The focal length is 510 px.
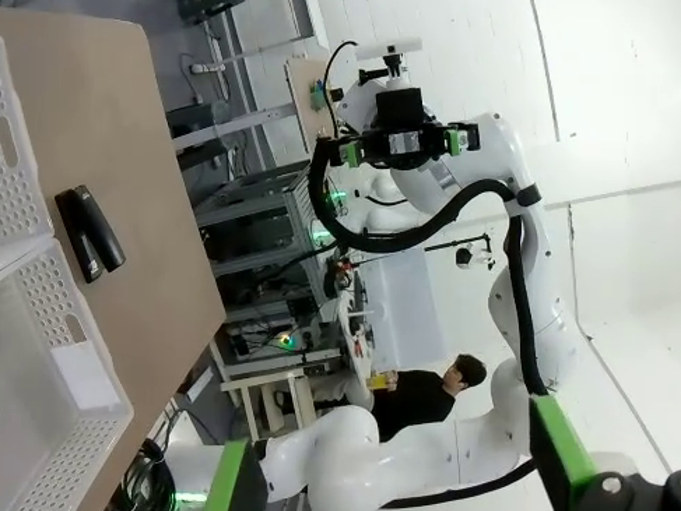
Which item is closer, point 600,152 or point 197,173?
point 197,173

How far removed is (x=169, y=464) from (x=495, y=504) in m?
2.816

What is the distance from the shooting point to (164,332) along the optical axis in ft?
2.490

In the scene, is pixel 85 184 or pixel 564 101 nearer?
pixel 85 184

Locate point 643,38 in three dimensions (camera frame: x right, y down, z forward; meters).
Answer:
(2.472, -1.859, 3.427)

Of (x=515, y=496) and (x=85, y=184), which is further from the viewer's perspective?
(x=515, y=496)

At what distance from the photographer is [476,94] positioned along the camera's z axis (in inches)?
152.78

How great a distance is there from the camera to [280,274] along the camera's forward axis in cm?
286.3

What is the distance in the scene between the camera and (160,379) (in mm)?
716

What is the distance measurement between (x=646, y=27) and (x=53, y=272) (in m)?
4.488

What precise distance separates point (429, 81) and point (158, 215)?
350.5 cm

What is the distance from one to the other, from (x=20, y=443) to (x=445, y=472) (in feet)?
2.016

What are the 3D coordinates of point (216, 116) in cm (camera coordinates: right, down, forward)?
(-64.0, -71.1, 248.8)

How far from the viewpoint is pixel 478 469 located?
2.433ft

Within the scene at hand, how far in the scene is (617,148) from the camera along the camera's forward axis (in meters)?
3.857

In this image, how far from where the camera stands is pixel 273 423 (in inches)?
122.22

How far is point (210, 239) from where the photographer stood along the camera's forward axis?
2.851 m

